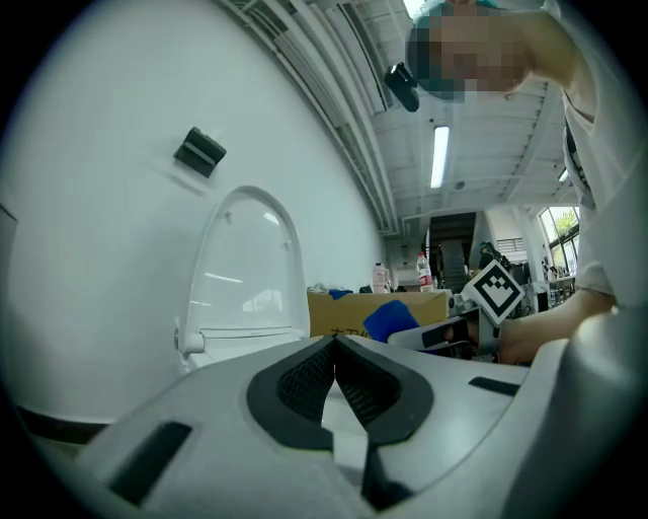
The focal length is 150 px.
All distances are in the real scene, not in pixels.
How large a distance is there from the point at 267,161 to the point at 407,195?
306.4cm

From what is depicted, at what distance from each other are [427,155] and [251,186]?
2751 mm

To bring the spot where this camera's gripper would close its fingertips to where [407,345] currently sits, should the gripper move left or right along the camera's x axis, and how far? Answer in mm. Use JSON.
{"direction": "right", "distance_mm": 97}

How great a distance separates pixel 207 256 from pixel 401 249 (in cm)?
440.4

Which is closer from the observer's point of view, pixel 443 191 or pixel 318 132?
pixel 318 132

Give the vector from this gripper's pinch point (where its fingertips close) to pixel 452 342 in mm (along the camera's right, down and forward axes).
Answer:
(148, 50, 37)

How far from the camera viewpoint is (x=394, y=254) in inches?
160.65

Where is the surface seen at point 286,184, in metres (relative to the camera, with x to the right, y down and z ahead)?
(-0.266, -0.479, 0.903)

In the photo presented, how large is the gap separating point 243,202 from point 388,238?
13.612 ft

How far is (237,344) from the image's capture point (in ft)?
1.00

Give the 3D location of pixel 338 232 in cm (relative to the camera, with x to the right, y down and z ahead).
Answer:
(11.3, -28.3, 156.6)

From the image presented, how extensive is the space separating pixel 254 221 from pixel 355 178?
233.6cm

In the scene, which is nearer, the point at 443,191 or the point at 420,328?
the point at 420,328

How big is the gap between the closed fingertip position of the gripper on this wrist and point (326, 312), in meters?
0.76

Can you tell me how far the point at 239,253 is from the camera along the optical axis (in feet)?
1.39

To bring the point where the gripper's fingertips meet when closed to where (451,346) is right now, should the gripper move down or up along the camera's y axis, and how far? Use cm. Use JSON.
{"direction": "down", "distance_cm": 5.7}

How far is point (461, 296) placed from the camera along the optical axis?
0.19 meters

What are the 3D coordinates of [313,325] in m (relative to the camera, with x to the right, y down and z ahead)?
(-0.084, 0.385, 0.849)

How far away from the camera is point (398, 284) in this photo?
3867 millimetres

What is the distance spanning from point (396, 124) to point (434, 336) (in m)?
2.56

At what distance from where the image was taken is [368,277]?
7.975 ft

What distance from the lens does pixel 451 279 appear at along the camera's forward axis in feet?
8.93

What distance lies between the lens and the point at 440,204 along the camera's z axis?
9.469 ft

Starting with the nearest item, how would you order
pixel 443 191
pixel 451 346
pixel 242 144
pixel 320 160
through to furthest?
1. pixel 451 346
2. pixel 242 144
3. pixel 320 160
4. pixel 443 191

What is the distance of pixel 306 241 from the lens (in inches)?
41.39

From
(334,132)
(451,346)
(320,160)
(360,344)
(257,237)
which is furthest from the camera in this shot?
(334,132)

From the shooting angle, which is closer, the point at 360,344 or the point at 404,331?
the point at 360,344
